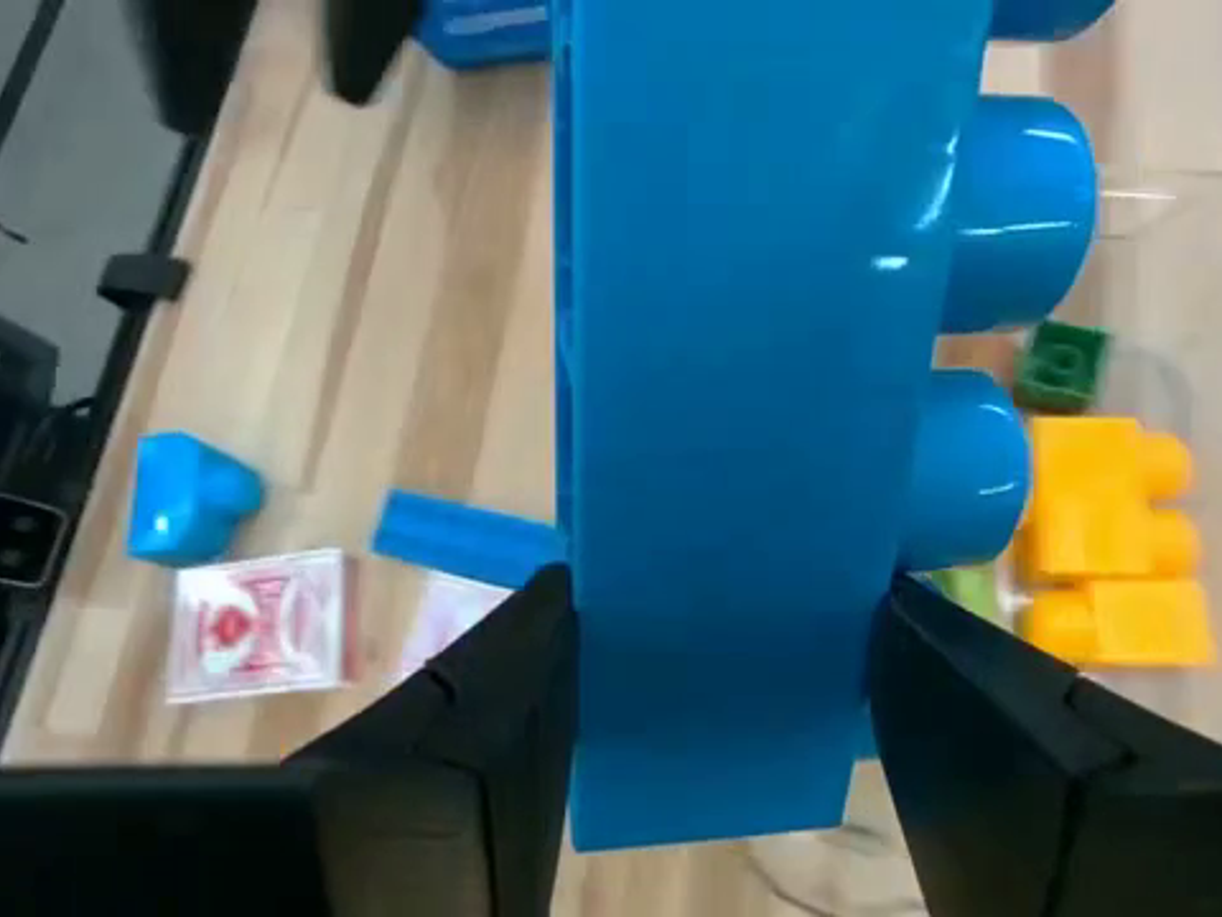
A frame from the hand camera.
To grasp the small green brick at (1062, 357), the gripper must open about 3 cm.
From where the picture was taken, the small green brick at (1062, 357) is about 35 cm away.
